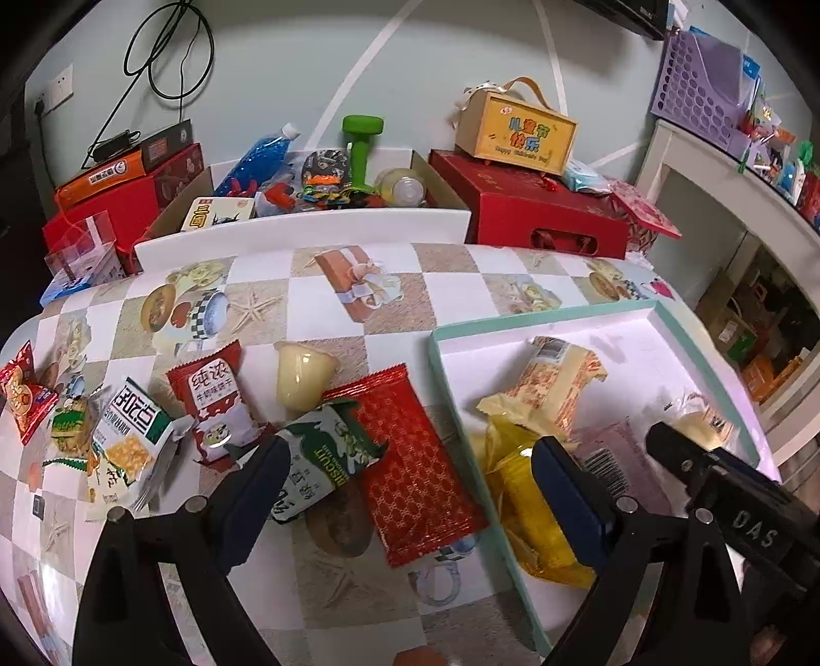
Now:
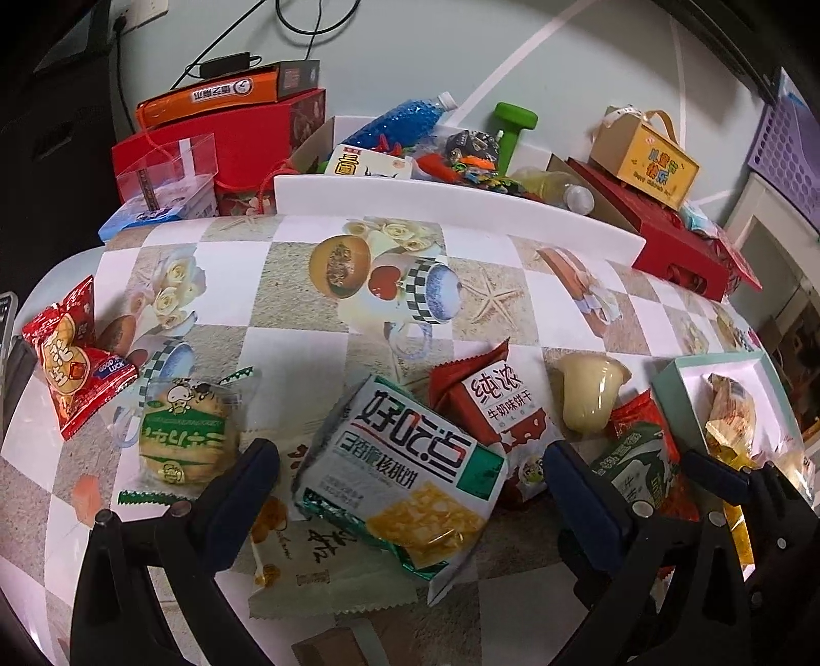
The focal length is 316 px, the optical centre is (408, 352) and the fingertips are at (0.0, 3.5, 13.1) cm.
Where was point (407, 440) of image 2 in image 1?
[129, 410]
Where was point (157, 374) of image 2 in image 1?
[65, 396]
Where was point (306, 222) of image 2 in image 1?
[147, 278]
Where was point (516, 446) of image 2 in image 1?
[208, 418]
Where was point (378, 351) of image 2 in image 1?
[169, 364]
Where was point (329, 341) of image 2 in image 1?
[145, 362]
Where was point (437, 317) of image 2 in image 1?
[208, 333]
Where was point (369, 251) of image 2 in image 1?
[175, 294]
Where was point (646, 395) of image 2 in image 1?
[390, 371]
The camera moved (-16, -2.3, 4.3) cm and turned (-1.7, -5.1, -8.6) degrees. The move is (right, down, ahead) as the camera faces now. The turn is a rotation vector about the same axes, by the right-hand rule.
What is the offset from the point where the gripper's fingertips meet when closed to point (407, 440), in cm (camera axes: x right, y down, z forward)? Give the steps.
Match in image 1: (129, 410)
Lens distortion: too large to triangulate
Estimated depth ≈ 10.5 cm
Right of the camera = (x − centre x) × depth ÷ focal length = (407 − 408) × 10.5 ÷ 316 = 0.0 cm
Down from the camera = (y − centre y) × depth ÷ focal length = (440 − 352) × 10.5 ÷ 316 = 2.9 cm
From the fingertips = (right, down, depth) − fingertips = (0.0, 2.9, 10.5) − (0.0, 3.5, 13.1) = (0.0, -0.6, -2.6) cm
Between the fingers? maybe
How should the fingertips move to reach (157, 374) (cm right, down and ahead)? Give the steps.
Match in image 1: (65, 396)
Lens distortion: too large to triangulate
Estimated depth ≈ 14.4 cm
Right of the camera ≈ -15.0 cm
Down from the camera ≈ 1.3 cm
From the fingertips = (right, down, depth) − fingertips = (-15.0, 1.3, 14.4) − (0.0, 3.5, 13.1) = (-15.0, -2.2, 1.3) cm
Between the fingers? no
